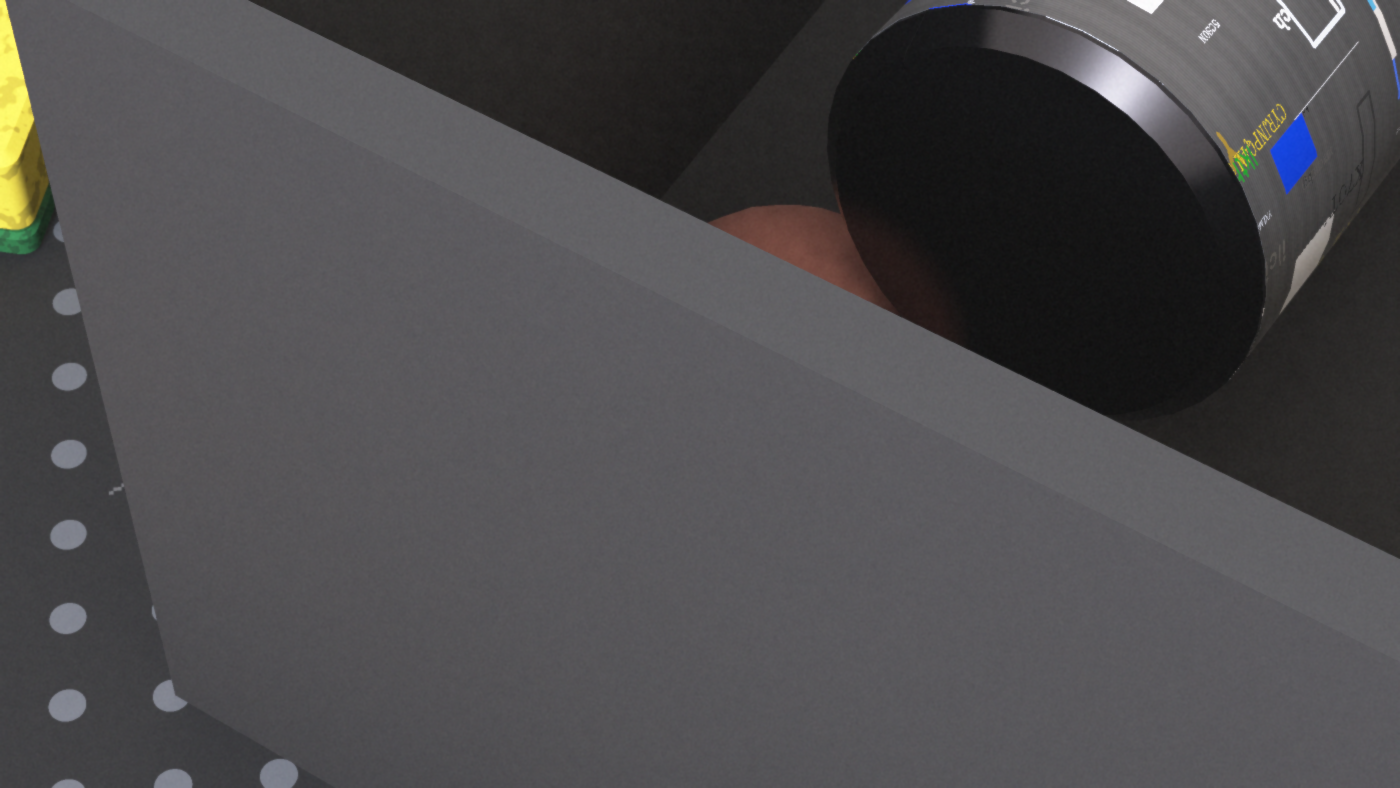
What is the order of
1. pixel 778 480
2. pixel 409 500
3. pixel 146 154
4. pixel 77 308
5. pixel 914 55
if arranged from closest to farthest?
pixel 778 480 < pixel 146 154 < pixel 409 500 < pixel 914 55 < pixel 77 308

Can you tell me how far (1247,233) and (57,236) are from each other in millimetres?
235

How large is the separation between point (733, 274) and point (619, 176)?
205mm

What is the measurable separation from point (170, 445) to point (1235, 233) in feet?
0.508

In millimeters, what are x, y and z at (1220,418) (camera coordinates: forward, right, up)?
(541, 91, -4)

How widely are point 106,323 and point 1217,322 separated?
0.520ft

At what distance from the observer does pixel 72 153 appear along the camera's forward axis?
1.297 ft

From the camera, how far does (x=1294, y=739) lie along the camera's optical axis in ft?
1.102

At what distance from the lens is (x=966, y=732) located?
14.72 inches

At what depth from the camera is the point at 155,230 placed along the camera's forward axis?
1.305 ft

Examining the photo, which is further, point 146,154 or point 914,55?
point 914,55

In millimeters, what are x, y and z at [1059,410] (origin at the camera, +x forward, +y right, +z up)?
(334, 39, -2)

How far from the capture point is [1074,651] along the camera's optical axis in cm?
34.8

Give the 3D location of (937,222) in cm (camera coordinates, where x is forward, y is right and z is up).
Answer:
(46.8, 3.6, 2.6)

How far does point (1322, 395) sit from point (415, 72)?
181mm

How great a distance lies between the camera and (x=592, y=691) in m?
0.422

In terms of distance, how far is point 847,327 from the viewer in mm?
340

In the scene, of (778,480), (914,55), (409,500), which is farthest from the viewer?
(914,55)

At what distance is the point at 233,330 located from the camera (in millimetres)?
405

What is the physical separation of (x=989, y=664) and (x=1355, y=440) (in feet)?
0.647

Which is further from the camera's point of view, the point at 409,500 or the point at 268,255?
the point at 409,500

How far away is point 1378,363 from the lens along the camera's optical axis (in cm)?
54.8

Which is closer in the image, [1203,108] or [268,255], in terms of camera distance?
[268,255]
